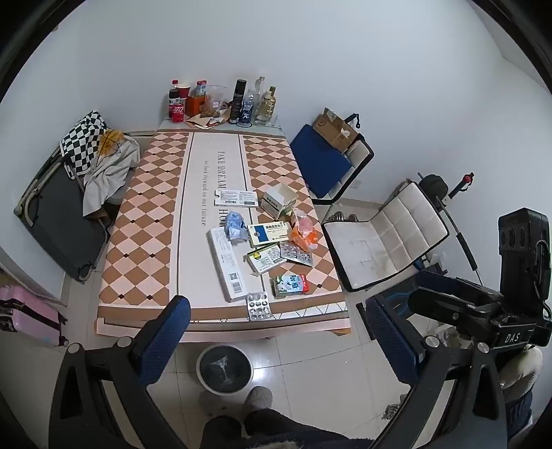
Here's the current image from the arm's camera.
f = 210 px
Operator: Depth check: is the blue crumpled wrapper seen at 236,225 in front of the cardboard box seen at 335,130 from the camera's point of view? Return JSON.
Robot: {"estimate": true}
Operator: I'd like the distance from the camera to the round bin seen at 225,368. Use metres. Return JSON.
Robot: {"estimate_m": 0.955}
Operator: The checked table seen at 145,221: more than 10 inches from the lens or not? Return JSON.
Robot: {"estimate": true}
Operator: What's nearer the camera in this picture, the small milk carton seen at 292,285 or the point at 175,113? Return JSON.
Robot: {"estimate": "small milk carton seen at 292,285"}
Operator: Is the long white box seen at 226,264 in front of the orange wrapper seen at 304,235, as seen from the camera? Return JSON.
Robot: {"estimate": true}
